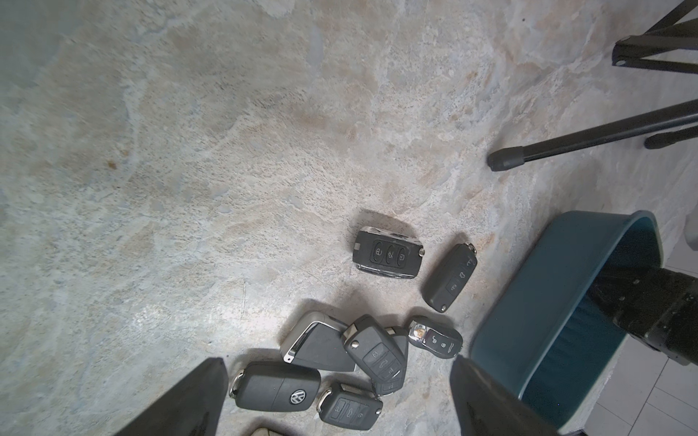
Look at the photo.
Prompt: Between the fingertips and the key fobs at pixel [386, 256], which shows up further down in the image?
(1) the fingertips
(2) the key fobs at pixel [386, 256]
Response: (1)

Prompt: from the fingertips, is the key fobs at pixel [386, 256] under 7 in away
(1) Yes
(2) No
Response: (1)

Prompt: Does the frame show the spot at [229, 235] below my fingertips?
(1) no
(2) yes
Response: (1)

